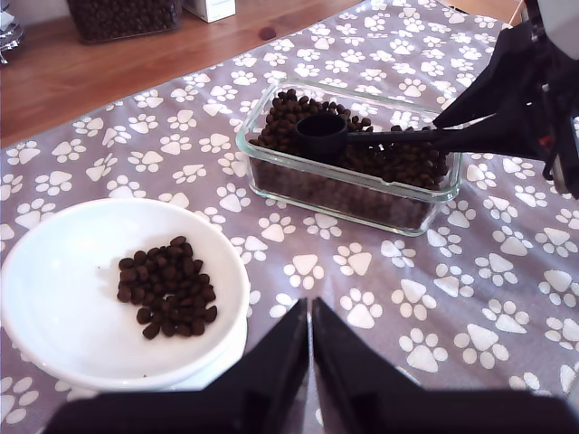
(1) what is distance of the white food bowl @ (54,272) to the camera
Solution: 9.4 inches
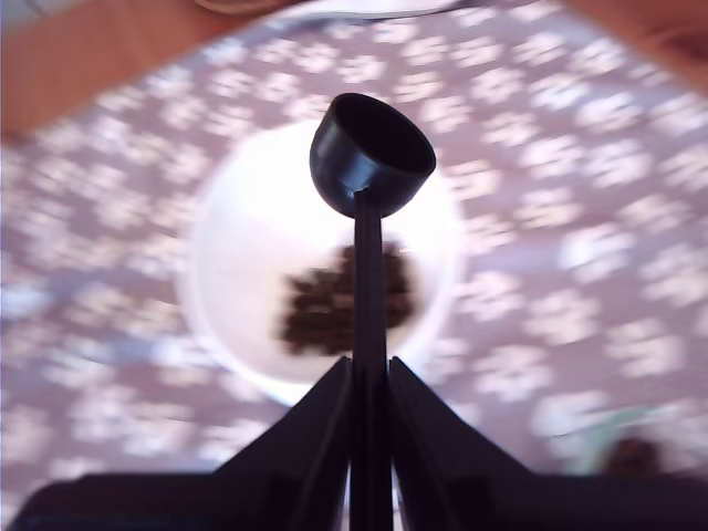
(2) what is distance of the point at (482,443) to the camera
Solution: 3.5 inches
